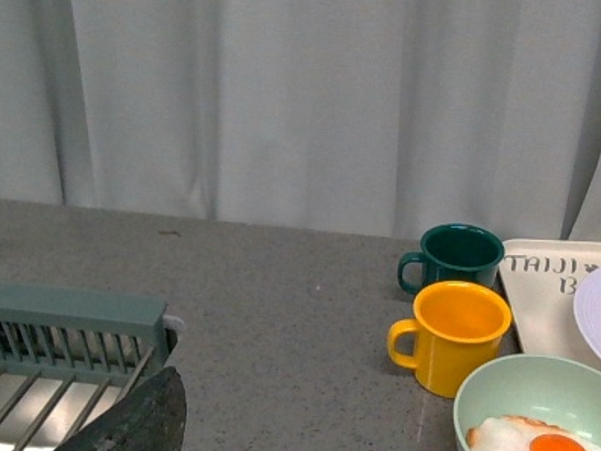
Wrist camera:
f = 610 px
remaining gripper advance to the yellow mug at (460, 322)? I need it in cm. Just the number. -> 34.1
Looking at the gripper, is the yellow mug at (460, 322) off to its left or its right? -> right
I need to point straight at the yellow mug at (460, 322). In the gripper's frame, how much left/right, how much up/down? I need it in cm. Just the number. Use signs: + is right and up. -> (6.0, -21.8)
